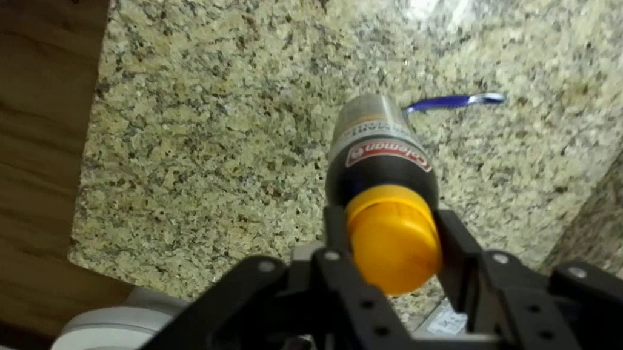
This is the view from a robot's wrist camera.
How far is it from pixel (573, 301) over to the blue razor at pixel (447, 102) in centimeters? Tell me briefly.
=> The distance from pixel (573, 301) to the blue razor at pixel (447, 102) is 35.9 cm.
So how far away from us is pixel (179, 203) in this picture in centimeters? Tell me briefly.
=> The camera sees pixel (179, 203) at a depth of 52.2 cm.
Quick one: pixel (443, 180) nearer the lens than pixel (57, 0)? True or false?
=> True
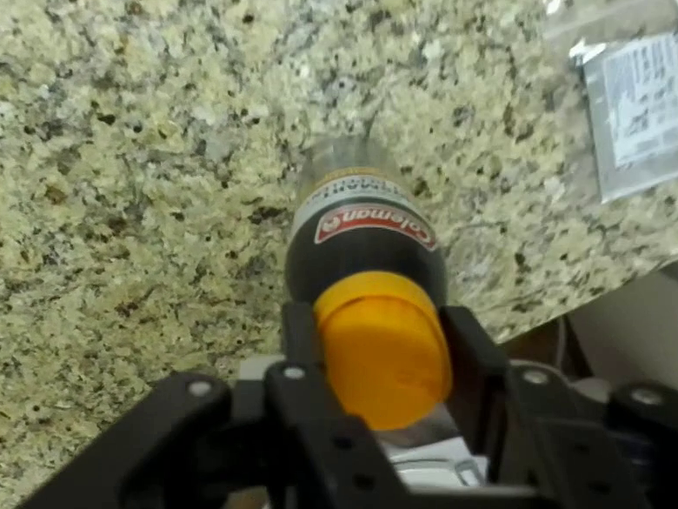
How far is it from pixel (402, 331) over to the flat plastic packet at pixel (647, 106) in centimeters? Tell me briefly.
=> The distance from pixel (402, 331) to the flat plastic packet at pixel (647, 106) is 25.9 cm.
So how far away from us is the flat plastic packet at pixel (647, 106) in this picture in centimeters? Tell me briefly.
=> The camera sees the flat plastic packet at pixel (647, 106) at a depth of 34.6 cm.
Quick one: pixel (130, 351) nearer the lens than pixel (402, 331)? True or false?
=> False
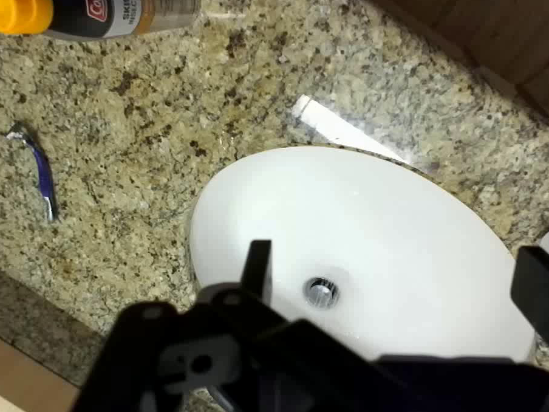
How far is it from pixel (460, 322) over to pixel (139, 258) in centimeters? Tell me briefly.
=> The distance from pixel (460, 322) to pixel (139, 258) is 39.0 cm.
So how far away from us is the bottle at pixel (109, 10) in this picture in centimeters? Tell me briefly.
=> The camera sees the bottle at pixel (109, 10) at a depth of 31.4 cm.
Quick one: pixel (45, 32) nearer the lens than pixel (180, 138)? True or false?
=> True
